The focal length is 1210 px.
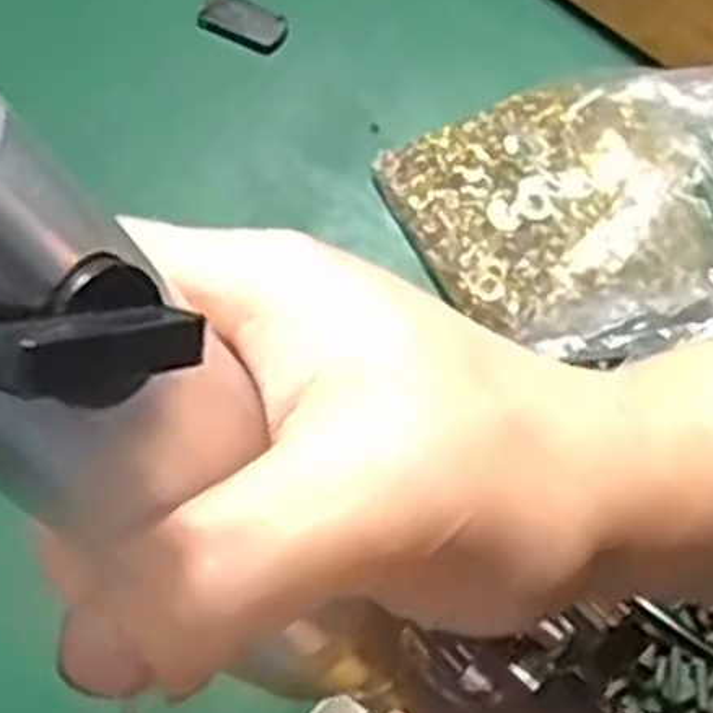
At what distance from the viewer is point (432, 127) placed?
2.108ft

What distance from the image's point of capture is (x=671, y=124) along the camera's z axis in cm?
59.3

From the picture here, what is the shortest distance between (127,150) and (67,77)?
0.205ft

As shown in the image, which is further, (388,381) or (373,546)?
(388,381)

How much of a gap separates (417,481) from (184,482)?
3.3 cm

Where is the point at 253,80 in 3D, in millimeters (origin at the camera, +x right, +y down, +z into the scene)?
(-56, -149, 646)

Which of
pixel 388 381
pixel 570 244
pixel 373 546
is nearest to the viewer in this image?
pixel 373 546

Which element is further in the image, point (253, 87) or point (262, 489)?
point (253, 87)

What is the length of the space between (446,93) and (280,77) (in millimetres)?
90

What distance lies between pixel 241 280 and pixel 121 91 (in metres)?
0.481

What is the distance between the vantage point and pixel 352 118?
2.110ft

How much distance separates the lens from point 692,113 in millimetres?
591

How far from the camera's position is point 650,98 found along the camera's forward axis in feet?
1.973

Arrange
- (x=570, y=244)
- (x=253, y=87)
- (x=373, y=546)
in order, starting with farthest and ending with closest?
(x=253, y=87) → (x=570, y=244) → (x=373, y=546)

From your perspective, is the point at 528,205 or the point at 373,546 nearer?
the point at 373,546

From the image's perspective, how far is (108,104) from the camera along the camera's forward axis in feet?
2.123

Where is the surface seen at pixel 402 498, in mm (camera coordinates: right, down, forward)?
(7, 20, 172)

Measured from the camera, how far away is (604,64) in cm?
64.8

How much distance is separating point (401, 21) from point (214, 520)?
53.9cm

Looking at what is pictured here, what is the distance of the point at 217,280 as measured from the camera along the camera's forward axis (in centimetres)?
19.8

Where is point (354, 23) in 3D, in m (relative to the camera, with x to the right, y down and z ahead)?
(-0.001, -0.185, 0.663)

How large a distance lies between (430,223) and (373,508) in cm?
43.4

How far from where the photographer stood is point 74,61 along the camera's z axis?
2.151 ft
